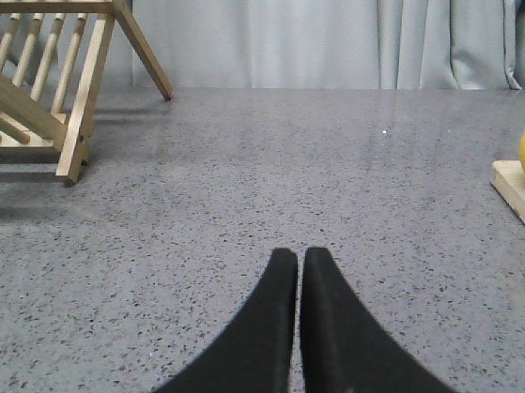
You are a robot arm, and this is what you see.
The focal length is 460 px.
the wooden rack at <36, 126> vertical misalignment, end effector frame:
Down by 37mm.
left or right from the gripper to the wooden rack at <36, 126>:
Left.
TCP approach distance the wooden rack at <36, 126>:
245mm.
